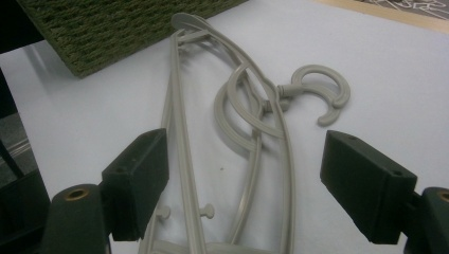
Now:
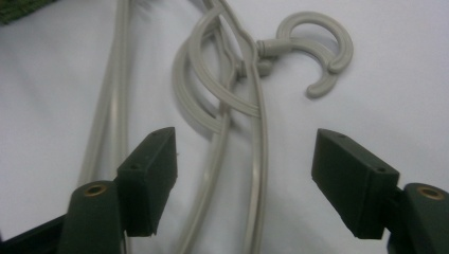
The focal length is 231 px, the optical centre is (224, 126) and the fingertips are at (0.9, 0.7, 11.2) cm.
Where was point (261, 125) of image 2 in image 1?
[287, 144]
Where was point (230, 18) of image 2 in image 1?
[255, 70]
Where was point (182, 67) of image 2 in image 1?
[221, 104]
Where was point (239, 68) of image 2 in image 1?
[265, 105]
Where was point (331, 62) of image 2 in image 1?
[335, 100]
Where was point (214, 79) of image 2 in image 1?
[247, 113]
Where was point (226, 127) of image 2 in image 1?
[259, 148]
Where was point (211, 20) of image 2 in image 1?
[241, 71]
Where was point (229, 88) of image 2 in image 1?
[258, 118]
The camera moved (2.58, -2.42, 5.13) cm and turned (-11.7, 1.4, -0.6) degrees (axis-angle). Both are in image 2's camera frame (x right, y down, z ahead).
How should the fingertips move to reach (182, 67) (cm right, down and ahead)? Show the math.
Same point in image 1: (221, 104)
Lens distortion: small
With the camera's turn undone = (221, 104) rotated by (11.7, -1.4, 0.6) degrees = (216, 55)
Parallax in x = 216 - 182 = 34 px
Pixels from centre = 216 - 224 = -8 px
Depth = (focal length * move right - pixels from centre * move ahead) / parallax = (231 * 2.58 - (-8) * 5.13) / 34 = (595.98 - (-41.04)) / 34 = 637.02 / 34 = 18.7 cm
Right of the camera = (x - centre x) * depth / focal length = (182 - 224) * 18.7 / 231 = -3.4 cm
Down from the camera = (y - centre y) * depth / focal length = (67 - 126) * 18.7 / 231 = -4.8 cm
Offset = (right, down, depth) - fingertips = (-3.4, -4.8, 18.7) - (0.9, 0.7, 11.2) = (-4.3, -5.5, 7.5) cm
Between the fingers? no
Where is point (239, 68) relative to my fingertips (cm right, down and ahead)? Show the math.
Same point in image 1: (265, 105)
Lens distortion: small
With the camera's turn undone = (265, 105) rotated by (11.7, -1.4, 0.6) degrees = (261, 56)
Parallax in x = 261 - 239 = 22 px
Pixels from centre = 261 - 224 = 37 px
Depth = (focal length * move right - pixels from centre * move ahead) / parallax = (231 * 2.58 - 37 * 5.13) / 22 = (595.98 - 189.81) / 22 = 406.17 / 22 = 18.5 cm
Right of the camera = (x - centre x) * depth / focal length = (239 - 224) * 18.5 / 231 = 1.2 cm
Down from the camera = (y - centre y) * depth / focal length = (68 - 126) * 18.5 / 231 = -4.6 cm
Offset = (right, down, depth) - fingertips = (1.2, -4.6, 18.5) - (0.9, 0.7, 11.2) = (0.3, -5.3, 7.3) cm
Between the fingers? no
